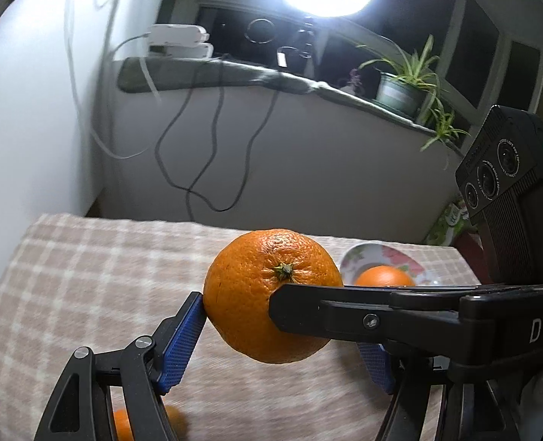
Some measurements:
Please determine how far apart the big orange at (260, 295) and the surface at (166, 77) are. I get 46.3 centimetres.
Could you estimate how far the big orange at (260, 295) is from the camera? Around 9.0 centimetres.
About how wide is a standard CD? About 12 centimetres
How far from the camera would you say the surface at (271, 225) is? Approximately 65.8 centimetres.
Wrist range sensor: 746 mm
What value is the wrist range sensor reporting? The wrist range sensor reports 746 mm.
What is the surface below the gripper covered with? It is covered with a light checked cloth.
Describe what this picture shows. A black robot gripper holds an orange fruit above a table with a checked cloth, with a potted plant and dark windows in the background.
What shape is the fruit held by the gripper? Round
